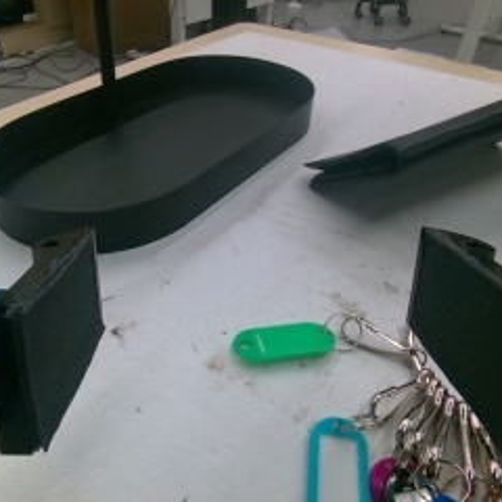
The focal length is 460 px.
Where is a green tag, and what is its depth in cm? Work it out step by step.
Location: (302, 339)
Edges: (235, 348), (333, 337)
Apparent span = sqrt((333 - 235)^2 + (348 - 337)^2) = 99 px
Physical span: about 4.6 cm
Distance = focal length * physical span / apparent span = 460 * 4.6 / 99 = 21.4 cm
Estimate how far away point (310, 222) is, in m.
0.290
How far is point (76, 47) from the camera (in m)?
2.536
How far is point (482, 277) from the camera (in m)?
0.084
